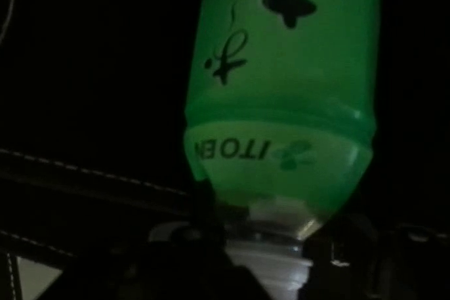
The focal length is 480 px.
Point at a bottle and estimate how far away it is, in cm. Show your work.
Pixel: (279, 115)
Endpoints: (186, 112), (374, 119)
Apparent size = √((374 - 186)² + (119 - 112)²) = 188 px
Real size ≈ 6.0 cm
Distance from the camera = focal length × real size / apparent size = 480 × 6.0 / 188 = 15.3 cm
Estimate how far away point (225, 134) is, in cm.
14.9
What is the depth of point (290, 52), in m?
0.150
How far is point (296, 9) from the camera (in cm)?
15.4
